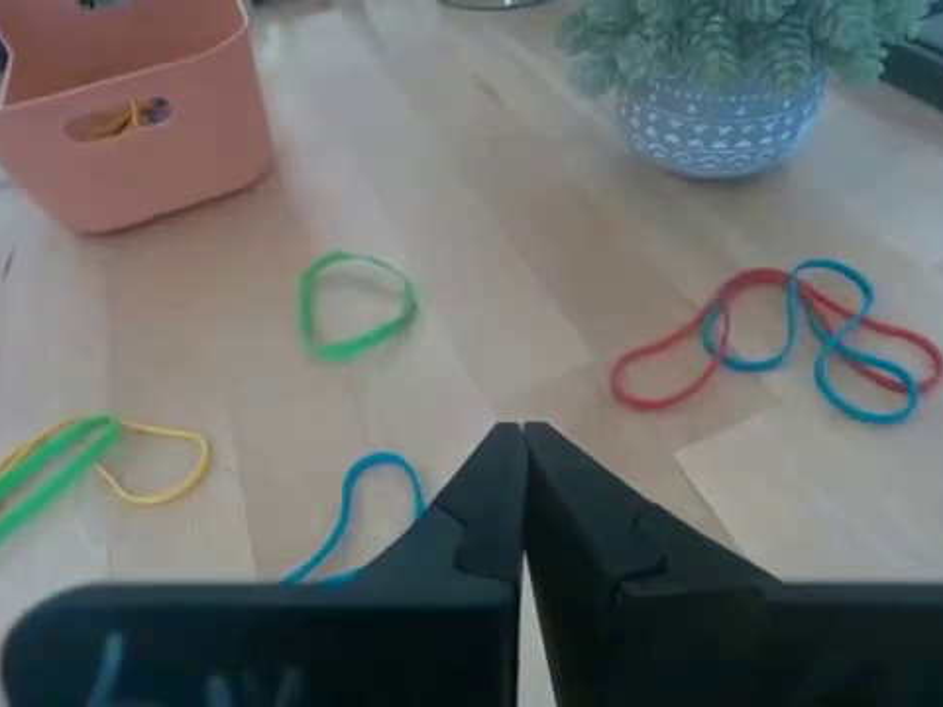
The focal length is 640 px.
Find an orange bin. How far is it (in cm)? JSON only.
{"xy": [85, 42], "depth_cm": 42.8}
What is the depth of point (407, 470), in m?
0.23
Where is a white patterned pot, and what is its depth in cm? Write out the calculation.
Position in the image: (714, 134)
Endpoints: (624, 130), (810, 123)
Size in pixels = √((810 - 624)² + (130 - 123)²) = 186 px
Real size ≈ 8.1 cm
Depth = focal length · real size / size in pixels = 640 · 8.1 / 186 = 27.9 cm
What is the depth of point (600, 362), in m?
0.25
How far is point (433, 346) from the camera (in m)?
0.26
